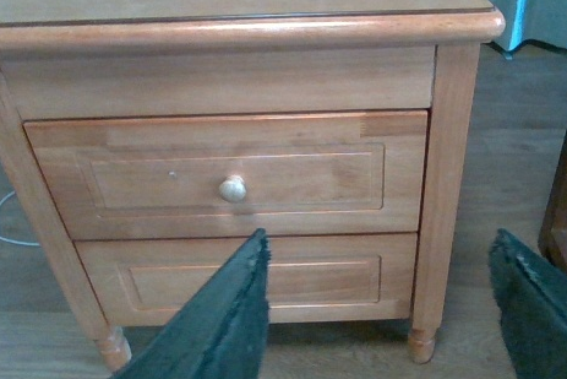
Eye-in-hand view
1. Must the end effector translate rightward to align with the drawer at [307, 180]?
No.
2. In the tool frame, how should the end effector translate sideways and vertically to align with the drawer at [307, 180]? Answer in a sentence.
You'd move 0.032 m left and 0.213 m down.
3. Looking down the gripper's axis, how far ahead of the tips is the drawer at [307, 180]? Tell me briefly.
0.315 m ahead.
